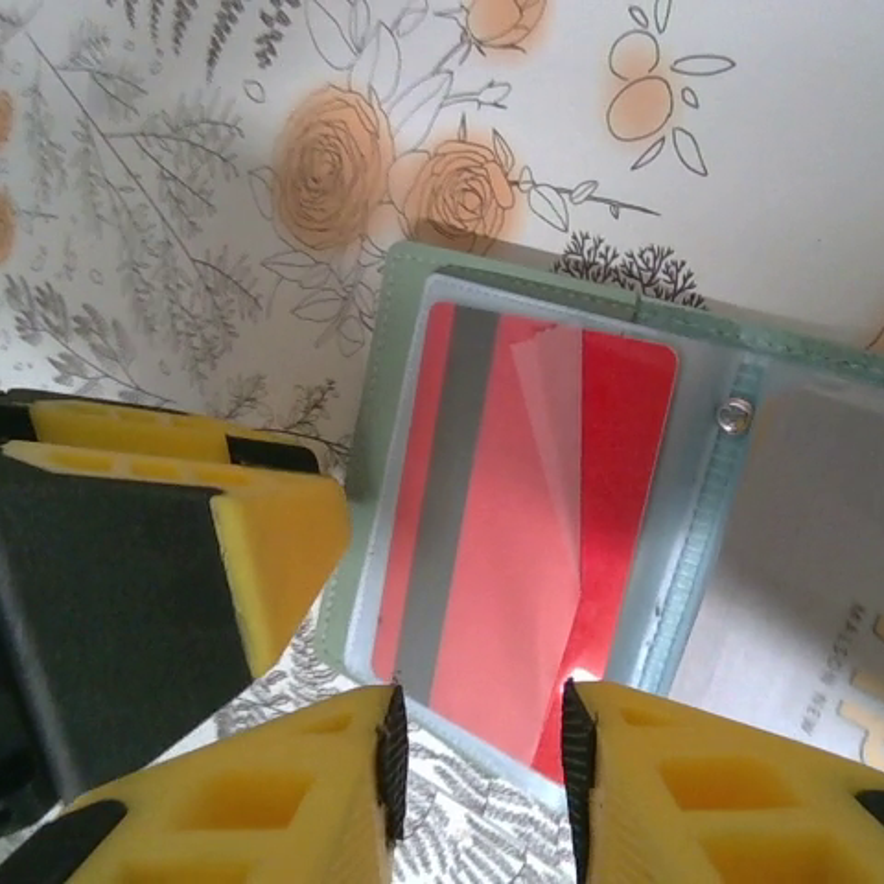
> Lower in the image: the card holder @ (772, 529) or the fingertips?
the fingertips
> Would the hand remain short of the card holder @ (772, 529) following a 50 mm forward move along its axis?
no
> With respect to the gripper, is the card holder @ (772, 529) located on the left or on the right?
right
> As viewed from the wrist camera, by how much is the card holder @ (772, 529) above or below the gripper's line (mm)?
up by 9 mm
